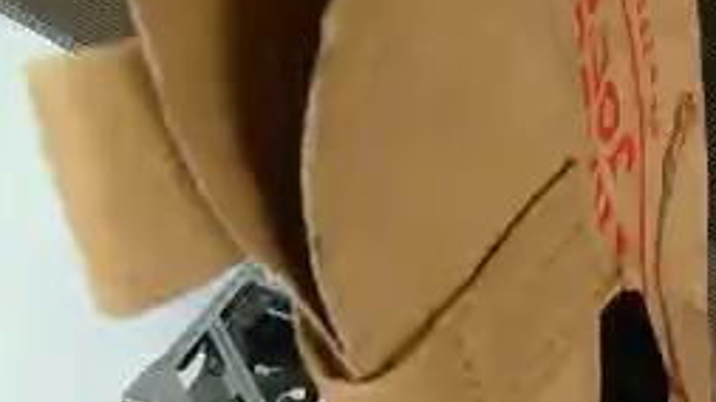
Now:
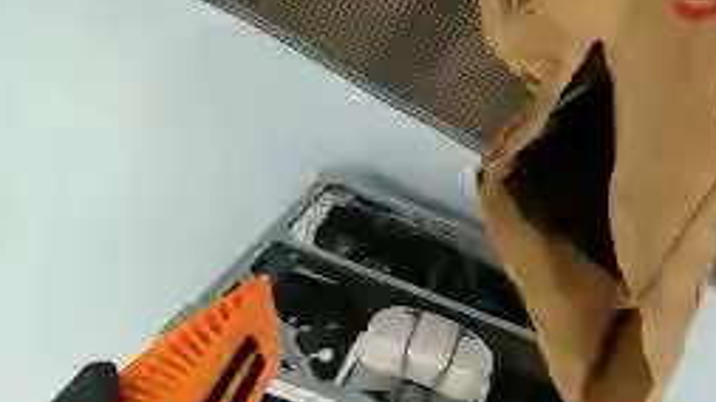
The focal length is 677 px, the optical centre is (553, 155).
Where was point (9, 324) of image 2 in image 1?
out of view
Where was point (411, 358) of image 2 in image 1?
out of view
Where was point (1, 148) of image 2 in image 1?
out of view
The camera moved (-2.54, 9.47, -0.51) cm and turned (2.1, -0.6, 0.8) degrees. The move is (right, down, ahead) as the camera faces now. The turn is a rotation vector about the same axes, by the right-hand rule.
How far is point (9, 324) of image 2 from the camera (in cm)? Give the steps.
Same point in image 1: out of view, so can't triangulate
Depth by eye ≈ 134.0 cm
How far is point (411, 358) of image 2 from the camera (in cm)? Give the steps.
Same point in image 1: out of view, so can't triangulate
Depth by eye ≈ 78.4 cm
